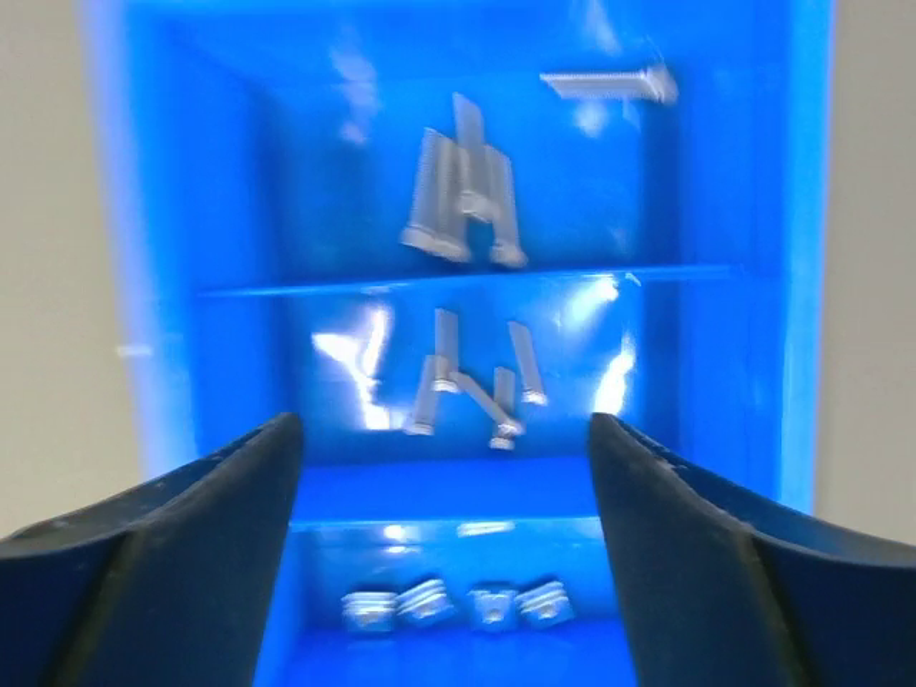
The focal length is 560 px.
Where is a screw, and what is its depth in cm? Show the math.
Location: (533, 394)
Edges: (515, 322), (536, 404)
Size in pixels = √((536 - 515)² + (404 - 322)²) = 85 px
Physical size ≈ 3.8 cm
Depth = focal length × physical size / size in pixels = 560 × 3.8 / 85 = 25.0 cm
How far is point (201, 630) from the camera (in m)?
0.091
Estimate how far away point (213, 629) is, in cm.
9.5
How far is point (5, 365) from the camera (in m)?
0.258
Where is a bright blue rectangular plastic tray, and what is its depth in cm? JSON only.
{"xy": [262, 125], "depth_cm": 23.0}
